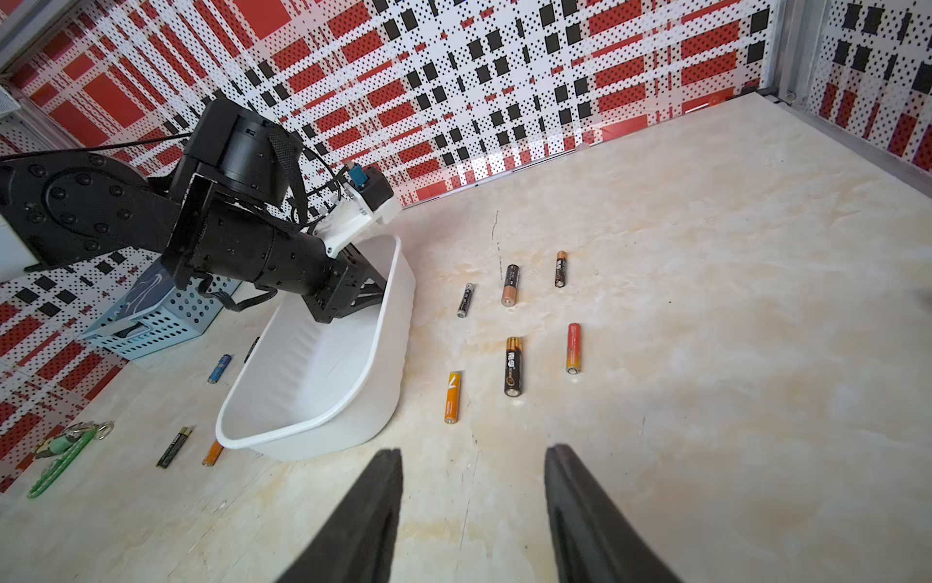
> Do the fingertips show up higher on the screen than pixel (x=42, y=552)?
Yep.
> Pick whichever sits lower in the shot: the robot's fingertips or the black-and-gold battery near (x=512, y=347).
The robot's fingertips are lower in the shot.
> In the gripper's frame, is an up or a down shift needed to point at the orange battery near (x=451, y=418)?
For pointing at the orange battery near (x=451, y=418), the required vertical shift in the gripper's own frame is down.
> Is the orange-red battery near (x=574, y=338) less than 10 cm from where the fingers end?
Nope.
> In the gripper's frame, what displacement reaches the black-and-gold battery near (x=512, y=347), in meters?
You'd move 0.037 m right, 0.087 m down and 0.177 m forward.
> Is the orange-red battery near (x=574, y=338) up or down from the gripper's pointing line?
In the gripper's frame, pointing straight at the orange-red battery near (x=574, y=338) requires the gripper to move down.
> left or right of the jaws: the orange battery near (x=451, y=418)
Pretty sure it's left.
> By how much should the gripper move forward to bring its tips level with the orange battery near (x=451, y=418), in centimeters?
13.5 cm.
